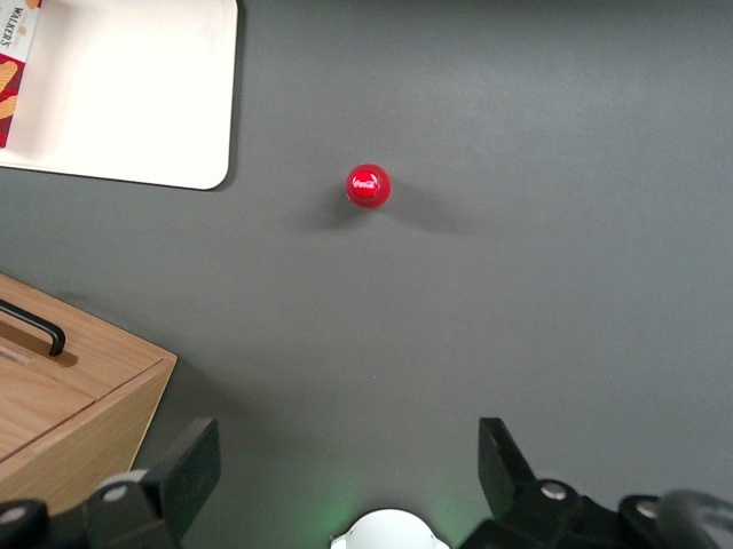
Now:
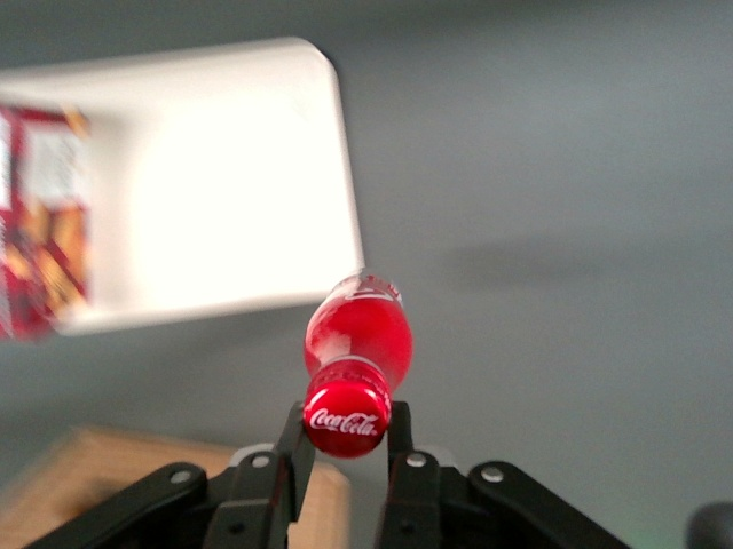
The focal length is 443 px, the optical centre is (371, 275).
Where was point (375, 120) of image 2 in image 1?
[264, 59]
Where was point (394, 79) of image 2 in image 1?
[286, 31]
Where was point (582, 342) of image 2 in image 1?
[396, 288]
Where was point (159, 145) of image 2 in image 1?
[95, 34]
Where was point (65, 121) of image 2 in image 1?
out of view
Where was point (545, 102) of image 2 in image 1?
[398, 78]
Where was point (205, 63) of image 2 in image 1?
out of view
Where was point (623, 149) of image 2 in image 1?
[454, 131]
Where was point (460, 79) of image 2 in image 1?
[336, 44]
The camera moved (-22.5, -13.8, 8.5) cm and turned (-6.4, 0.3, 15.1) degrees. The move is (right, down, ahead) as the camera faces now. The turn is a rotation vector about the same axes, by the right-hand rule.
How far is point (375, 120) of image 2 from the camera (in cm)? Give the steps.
Match in image 1: (264, 59)
Lens distortion: small
Corrected for the turn = (264, 59) rotated by (6.4, -0.3, -15.1) degrees = (192, 33)
Shift in x = 192 − 375 = -183 px
Pixels from centre = 192 − 371 = -179 px
Depth = (focal length × move right − pixels from centre × move ahead) ÷ shift = (443 × (-22.5) − (-179) × 8.5) ÷ (-183) = (-9967.5 − (-1521.5)) ÷ (-183) = -8446 ÷ (-183) = 46.2 cm
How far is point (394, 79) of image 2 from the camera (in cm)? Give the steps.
Match in image 1: (286, 31)
Lens distortion: small
Corrected for the turn = (286, 31) rotated by (6.4, -0.3, -15.1) degrees = (206, -4)
Shift in x = 206 − 394 = -188 px
Pixels from centre = 206 − 371 = -165 px
Depth = (focal length × move right − pixels from centre × move ahead) ÷ shift = (443 × (-22.5) − (-165) × 8.5) ÷ (-188) = (-9967.5 − (-1402.5)) ÷ (-188) = -8565 ÷ (-188) = 45.6 cm
